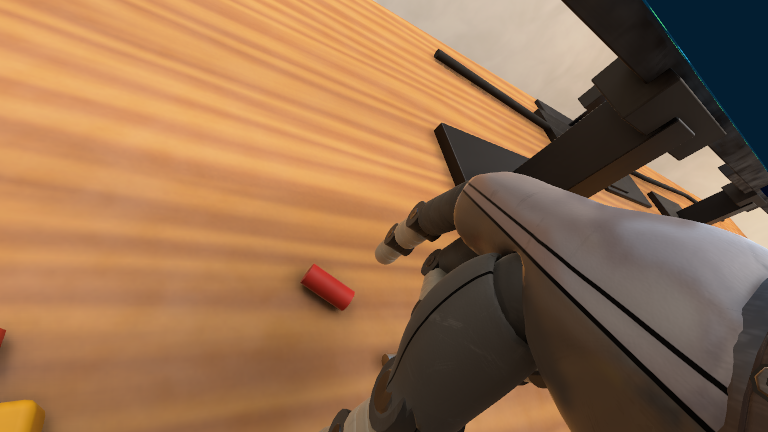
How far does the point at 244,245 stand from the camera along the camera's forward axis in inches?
8.62

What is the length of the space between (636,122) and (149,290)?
42.5 cm

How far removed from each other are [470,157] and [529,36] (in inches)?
94.06

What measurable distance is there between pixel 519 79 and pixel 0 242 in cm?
298.8

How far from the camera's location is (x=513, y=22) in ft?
7.186

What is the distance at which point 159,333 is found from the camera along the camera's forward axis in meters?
0.169

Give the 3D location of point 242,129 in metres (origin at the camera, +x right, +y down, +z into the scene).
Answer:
(-0.117, -0.072, 0.271)

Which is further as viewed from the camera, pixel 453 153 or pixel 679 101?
pixel 453 153

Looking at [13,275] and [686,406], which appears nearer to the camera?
[686,406]

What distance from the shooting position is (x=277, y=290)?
0.706 feet

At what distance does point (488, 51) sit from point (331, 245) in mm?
2530

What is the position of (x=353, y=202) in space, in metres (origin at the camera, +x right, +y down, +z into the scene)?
(-0.028, -0.012, 0.298)

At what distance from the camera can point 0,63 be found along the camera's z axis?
195 millimetres

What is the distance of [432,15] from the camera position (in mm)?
2036

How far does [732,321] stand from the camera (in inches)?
1.58

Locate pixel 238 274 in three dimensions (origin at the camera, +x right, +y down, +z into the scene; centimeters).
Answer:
(-9.2, 3.7, 20.7)

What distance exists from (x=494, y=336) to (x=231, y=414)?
0.159m

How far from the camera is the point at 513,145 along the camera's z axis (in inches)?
24.23

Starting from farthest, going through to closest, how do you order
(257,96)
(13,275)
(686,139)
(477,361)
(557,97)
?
1. (557,97)
2. (686,139)
3. (257,96)
4. (13,275)
5. (477,361)

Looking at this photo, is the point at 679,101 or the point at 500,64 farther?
the point at 500,64

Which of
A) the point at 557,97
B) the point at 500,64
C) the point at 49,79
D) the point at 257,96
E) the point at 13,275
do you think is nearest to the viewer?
the point at 13,275

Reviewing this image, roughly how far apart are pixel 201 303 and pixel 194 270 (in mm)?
21

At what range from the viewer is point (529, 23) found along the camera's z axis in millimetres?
2221
